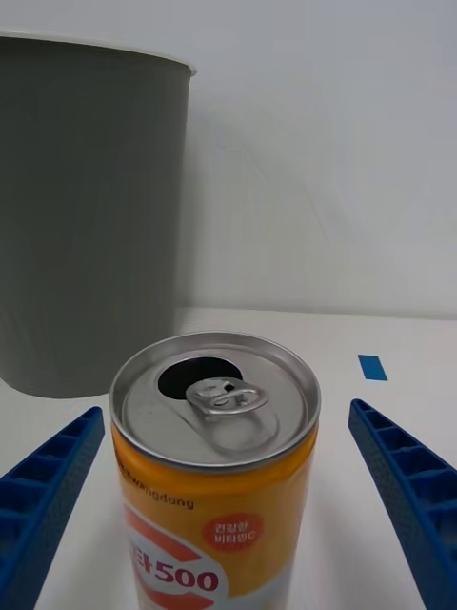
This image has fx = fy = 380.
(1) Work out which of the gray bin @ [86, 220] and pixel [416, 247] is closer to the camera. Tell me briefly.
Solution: The closer one is the gray bin @ [86, 220].
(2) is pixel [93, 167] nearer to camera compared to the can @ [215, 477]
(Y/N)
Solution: N
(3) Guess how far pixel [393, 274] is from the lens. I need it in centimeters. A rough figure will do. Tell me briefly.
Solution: Maybe 41 cm.
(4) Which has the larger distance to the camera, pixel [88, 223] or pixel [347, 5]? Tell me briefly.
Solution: That would be pixel [347, 5].
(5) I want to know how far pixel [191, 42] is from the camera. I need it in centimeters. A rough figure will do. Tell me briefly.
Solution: 33 cm or so.
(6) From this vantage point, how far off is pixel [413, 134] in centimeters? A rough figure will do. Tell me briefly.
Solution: I'd say 35 cm.
